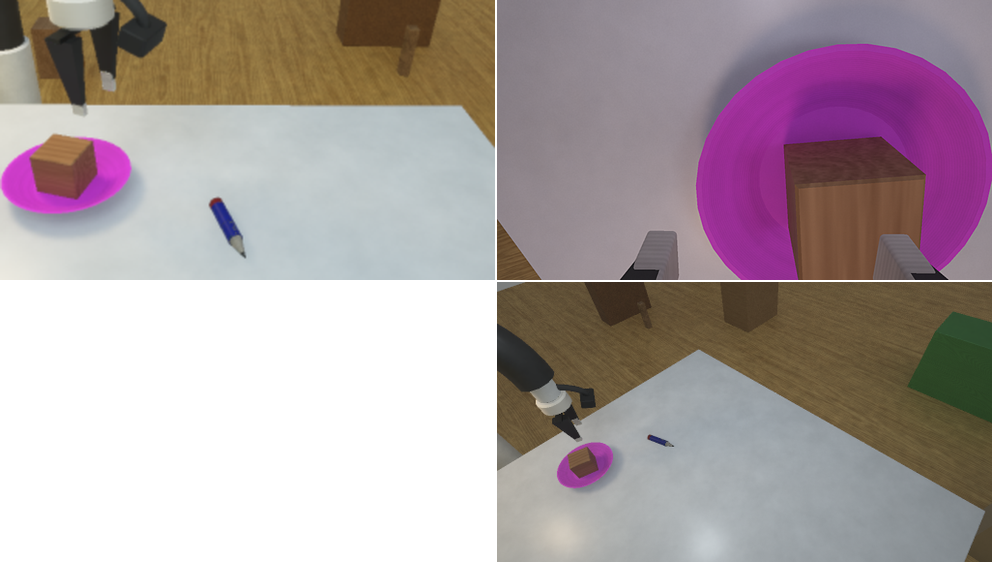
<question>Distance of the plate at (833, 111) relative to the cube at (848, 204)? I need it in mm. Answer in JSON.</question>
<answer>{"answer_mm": 58}</answer>
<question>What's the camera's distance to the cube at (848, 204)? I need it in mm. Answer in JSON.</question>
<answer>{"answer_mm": 138}</answer>
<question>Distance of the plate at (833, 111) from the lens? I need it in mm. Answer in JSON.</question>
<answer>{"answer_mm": 179}</answer>
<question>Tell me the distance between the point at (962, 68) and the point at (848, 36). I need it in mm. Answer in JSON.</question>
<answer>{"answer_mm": 61}</answer>
